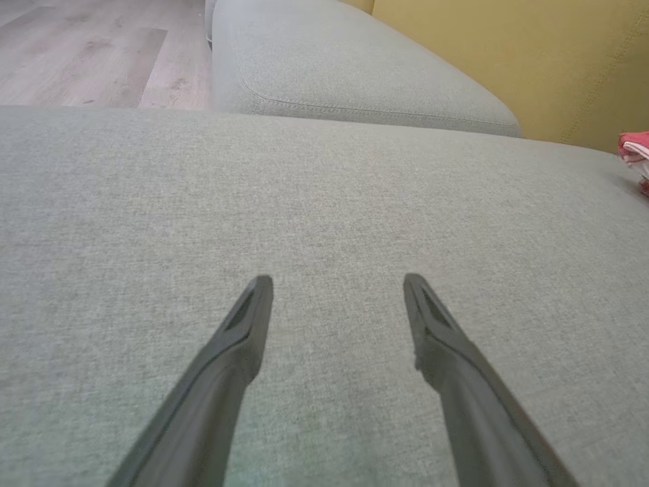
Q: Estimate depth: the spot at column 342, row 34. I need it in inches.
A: 28.7 in
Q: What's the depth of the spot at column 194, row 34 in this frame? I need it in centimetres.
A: 190.8 cm
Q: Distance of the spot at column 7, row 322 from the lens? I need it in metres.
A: 0.126 m
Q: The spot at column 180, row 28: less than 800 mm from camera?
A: no
